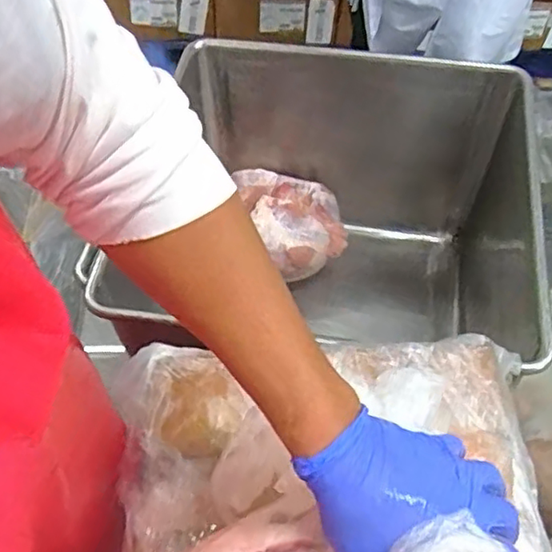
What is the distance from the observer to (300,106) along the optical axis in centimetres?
139.8

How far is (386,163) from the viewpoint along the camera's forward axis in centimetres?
150.5

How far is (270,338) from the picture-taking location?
0.37 m

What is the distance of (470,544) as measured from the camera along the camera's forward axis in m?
0.35

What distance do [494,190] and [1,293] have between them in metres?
1.33

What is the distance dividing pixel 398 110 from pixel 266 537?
1111mm

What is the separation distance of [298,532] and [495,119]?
1.03 meters

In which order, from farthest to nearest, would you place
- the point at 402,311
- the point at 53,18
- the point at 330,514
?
the point at 402,311 > the point at 330,514 > the point at 53,18

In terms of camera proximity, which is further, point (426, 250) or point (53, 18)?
point (426, 250)

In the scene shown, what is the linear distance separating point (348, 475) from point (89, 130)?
0.839 feet

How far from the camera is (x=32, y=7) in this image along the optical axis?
26.7cm

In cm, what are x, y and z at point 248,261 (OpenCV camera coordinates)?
(-1.7, -0.9, 37.4)

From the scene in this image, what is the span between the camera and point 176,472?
2.073 feet

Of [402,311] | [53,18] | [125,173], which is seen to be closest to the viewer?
[53,18]

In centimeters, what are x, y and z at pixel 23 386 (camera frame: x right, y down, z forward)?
(-7.6, 3.3, 18.6)

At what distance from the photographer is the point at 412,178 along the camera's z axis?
58.54 inches

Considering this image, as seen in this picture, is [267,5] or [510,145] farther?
[267,5]

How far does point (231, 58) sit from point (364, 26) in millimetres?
324

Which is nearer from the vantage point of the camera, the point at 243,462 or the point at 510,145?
the point at 243,462

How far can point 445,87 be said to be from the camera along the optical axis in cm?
123.0

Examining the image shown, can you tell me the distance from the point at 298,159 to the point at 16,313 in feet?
4.33

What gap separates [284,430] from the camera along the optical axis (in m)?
0.38

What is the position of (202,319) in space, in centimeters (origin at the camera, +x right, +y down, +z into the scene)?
(-4.4, 2.6, 37.3)
